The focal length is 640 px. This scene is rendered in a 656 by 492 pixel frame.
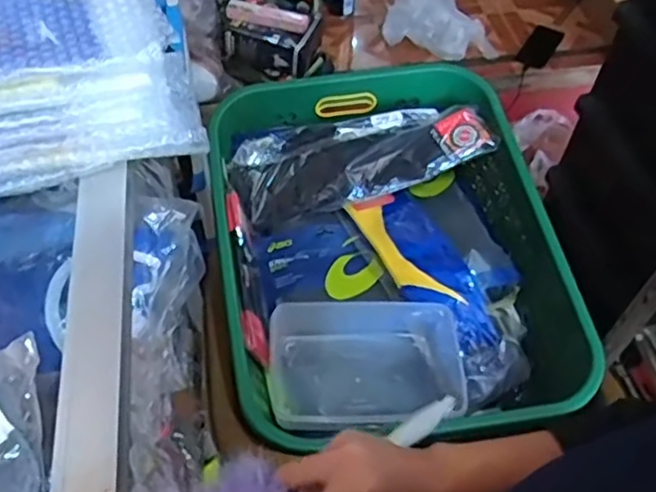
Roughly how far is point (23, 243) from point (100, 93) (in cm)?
16.3

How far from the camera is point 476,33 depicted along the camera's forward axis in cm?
160.8

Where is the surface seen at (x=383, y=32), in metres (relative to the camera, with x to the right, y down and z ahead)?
(0.139, -0.537, 1.631)

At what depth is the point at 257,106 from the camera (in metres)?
1.00

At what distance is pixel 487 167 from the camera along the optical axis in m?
1.01

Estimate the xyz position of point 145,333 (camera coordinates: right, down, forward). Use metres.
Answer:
(-0.165, 0.079, 0.574)

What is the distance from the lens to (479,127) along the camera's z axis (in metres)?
0.98

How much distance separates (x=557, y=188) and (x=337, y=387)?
82.6cm

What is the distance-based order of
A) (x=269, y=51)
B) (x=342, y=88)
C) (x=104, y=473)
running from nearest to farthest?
(x=104, y=473)
(x=342, y=88)
(x=269, y=51)

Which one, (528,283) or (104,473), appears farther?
(528,283)

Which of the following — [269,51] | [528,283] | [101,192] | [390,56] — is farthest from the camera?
[390,56]

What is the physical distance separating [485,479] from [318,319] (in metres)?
0.41

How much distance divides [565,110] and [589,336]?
930 millimetres

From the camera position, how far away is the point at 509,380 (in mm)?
860

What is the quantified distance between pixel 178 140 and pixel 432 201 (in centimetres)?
51.8

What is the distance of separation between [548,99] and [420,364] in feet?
3.26

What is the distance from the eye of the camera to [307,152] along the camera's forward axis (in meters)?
0.97

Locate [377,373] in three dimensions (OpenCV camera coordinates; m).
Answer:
(0.062, 0.162, 0.824)

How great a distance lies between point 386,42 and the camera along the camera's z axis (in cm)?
164.4

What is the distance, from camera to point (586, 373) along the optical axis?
0.80 m

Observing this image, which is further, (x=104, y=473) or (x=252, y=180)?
(x=252, y=180)

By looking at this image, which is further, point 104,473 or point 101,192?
point 101,192

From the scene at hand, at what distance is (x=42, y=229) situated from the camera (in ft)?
1.89
